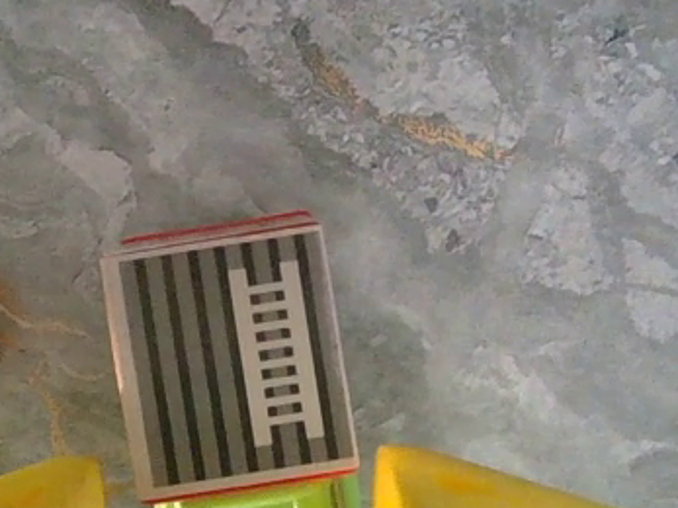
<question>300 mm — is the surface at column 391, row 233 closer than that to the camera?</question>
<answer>Yes.</answer>
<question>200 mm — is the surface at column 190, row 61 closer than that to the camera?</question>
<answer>Yes.</answer>
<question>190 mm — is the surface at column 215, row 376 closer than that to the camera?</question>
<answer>Yes.</answer>
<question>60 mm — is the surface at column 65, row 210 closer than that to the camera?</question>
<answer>No.</answer>
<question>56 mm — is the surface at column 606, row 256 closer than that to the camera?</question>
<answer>No.</answer>
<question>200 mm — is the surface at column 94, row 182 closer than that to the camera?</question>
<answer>Yes.</answer>
